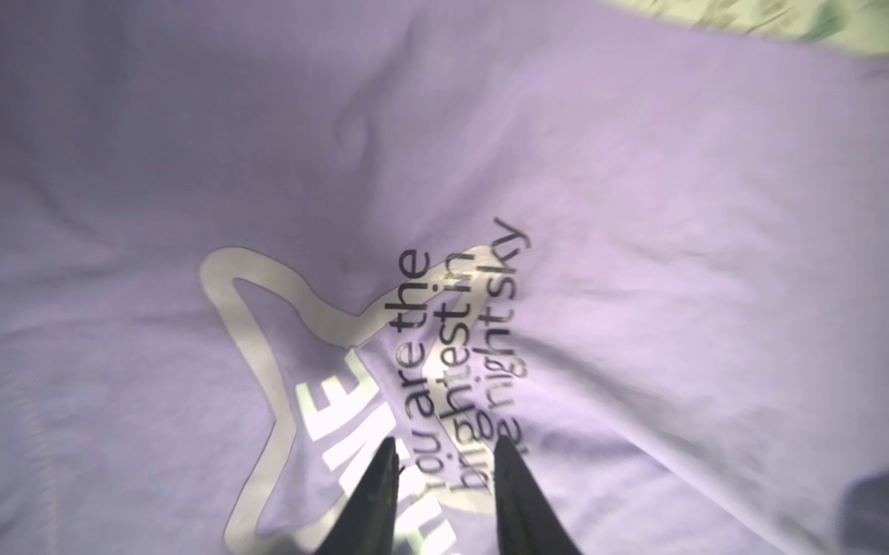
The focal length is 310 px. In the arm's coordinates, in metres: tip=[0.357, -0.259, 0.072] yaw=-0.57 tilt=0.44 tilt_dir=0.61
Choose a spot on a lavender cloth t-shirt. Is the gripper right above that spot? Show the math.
Lavender cloth t-shirt: pixel (449, 224)
Where the gripper would land: (420, 383)
Gap right in the image ≈ 0.013 m
Gap up in the image ≈ 0.070 m
Image right, in the arm's axes = (cos(yaw), sin(yaw)) = (cos(-0.57), sin(-0.57)) = (0.842, -0.540)
Image up, in the arm's axes = (-sin(yaw), cos(yaw)) = (0.540, 0.842)
Move = gap right × image right + gap up × image up = 0.013 × (0.842, -0.540) + 0.070 × (0.540, 0.842) = (0.049, 0.052) m
Goal = tip + move = (0.357, -0.259) + (0.049, 0.052) = (0.406, -0.207) m
Length of the move = √(0.049² + 0.052²) = 0.071 m
Lined up (within 0.02 m)? 0.071 ≥ 0.02, so no
